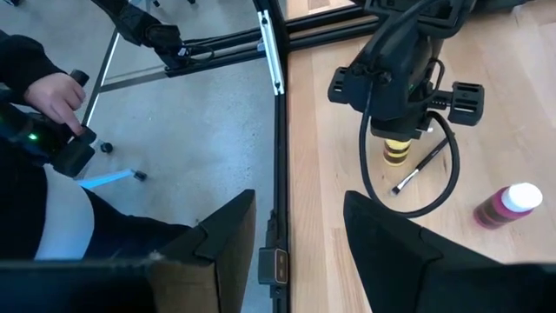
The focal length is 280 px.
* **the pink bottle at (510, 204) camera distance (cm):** 29.1
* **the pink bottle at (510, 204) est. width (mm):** 36
